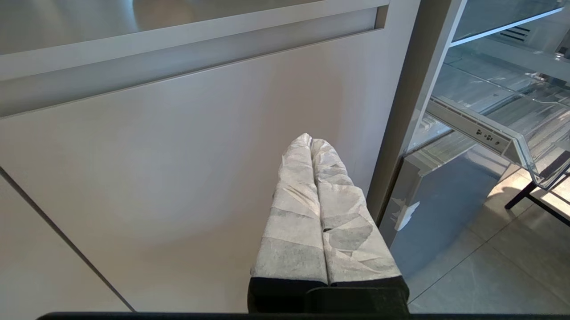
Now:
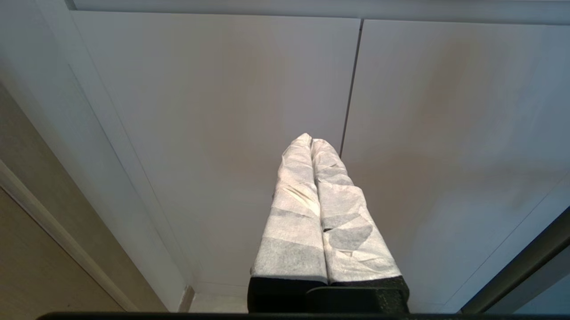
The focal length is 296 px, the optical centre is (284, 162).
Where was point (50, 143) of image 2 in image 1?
out of view
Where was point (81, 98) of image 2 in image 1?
out of view
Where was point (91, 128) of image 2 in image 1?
out of view
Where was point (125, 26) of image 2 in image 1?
out of view
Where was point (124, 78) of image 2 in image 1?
out of view
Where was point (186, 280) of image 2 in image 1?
out of view
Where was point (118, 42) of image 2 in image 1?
out of view
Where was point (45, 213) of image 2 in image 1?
out of view
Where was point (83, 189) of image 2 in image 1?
out of view
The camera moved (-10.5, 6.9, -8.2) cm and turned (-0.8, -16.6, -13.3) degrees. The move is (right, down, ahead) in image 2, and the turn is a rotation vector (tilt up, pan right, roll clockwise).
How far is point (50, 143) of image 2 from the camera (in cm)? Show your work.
Match in image 1: out of view, so can't triangulate
Estimated depth ≈ 47.0 cm
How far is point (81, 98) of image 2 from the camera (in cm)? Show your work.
Match in image 1: out of view, so can't triangulate
Estimated depth ≈ 52.6 cm
